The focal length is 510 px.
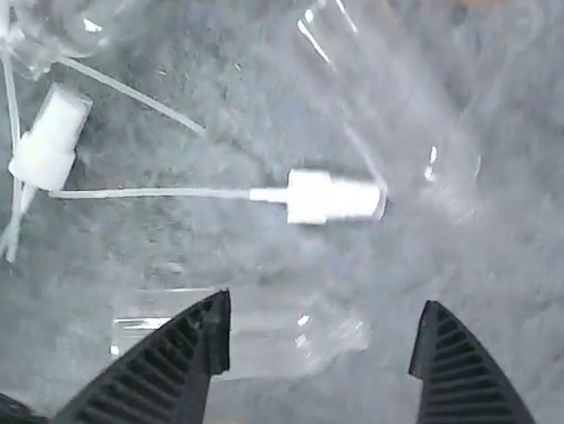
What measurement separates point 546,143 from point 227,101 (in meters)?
0.15

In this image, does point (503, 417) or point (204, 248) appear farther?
point (204, 248)

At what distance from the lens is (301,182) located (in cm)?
22.3

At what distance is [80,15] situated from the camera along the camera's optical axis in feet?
0.73

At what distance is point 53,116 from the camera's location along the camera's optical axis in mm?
221

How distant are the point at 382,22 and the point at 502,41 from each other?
54mm

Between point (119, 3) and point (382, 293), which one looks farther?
point (382, 293)

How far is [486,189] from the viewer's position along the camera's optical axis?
242 mm

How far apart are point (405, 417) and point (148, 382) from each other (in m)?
0.21

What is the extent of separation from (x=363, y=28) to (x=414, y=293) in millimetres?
126

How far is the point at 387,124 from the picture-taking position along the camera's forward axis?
0.23 meters

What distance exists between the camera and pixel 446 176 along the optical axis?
0.24m

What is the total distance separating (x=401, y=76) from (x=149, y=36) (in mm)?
112

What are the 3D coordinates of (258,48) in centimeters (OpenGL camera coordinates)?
(-1.0, 7.2, -22.8)

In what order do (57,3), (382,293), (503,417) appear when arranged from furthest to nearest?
1. (382,293)
2. (57,3)
3. (503,417)

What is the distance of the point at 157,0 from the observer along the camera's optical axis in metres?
0.22

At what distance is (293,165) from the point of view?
9.34 inches

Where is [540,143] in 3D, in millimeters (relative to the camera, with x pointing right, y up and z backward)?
(119, 31, -238)

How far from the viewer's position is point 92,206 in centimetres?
23.9

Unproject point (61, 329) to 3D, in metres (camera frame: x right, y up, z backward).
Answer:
(-0.109, -0.058, -0.251)

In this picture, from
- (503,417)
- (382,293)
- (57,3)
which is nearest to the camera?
(503,417)

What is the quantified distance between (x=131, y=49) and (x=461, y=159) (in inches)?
6.16
